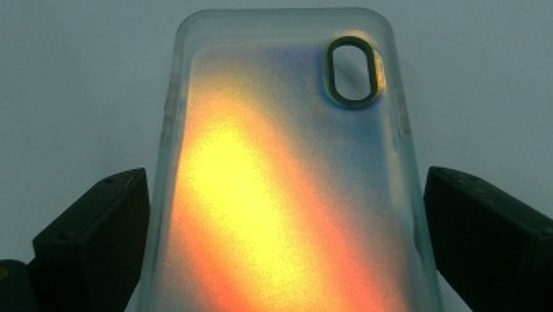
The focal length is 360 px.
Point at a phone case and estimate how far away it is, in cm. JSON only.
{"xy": [287, 307], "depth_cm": 7.5}
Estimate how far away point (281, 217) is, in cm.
8.5
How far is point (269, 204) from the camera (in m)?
0.086
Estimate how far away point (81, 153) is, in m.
0.133
